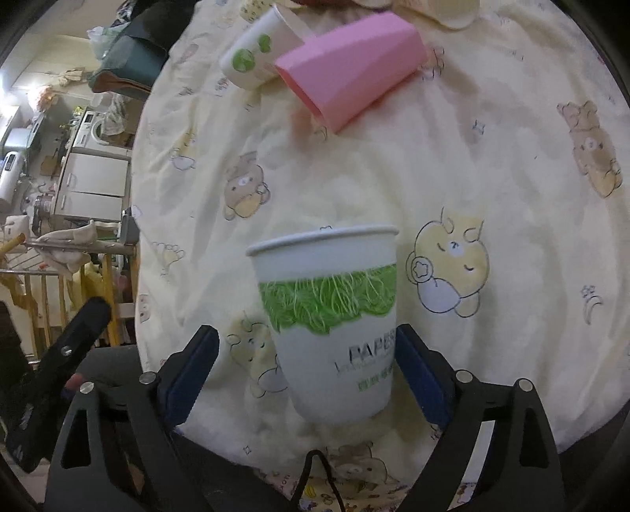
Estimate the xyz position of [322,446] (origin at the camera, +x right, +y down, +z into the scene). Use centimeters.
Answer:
(1.3, 13.7, 14.2)

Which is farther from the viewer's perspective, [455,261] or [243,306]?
[243,306]

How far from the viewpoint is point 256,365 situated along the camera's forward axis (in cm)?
16.5

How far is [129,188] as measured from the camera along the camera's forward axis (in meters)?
1.955

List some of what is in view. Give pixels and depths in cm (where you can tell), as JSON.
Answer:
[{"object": "cream cartoon-print bedspread", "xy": [492, 166], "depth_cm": 9.8}, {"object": "green band", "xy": [331, 323]}, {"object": "pink faceted cup", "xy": [354, 71], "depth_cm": 10.7}]

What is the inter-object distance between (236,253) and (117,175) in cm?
270.5

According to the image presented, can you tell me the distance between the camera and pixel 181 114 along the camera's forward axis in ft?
0.868

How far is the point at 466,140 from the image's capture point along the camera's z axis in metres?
0.107

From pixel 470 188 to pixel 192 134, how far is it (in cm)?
30.5

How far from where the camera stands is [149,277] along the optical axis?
0.253m

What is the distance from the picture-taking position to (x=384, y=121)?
13.5cm

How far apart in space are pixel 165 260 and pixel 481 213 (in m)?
0.277

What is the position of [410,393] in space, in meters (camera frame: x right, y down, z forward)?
(0.060, 0.074, 0.113)

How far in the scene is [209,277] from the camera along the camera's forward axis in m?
0.203

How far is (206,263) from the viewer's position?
21.6 cm

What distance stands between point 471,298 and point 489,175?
69mm

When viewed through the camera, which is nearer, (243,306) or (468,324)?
(468,324)

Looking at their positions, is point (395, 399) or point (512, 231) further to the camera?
point (395, 399)
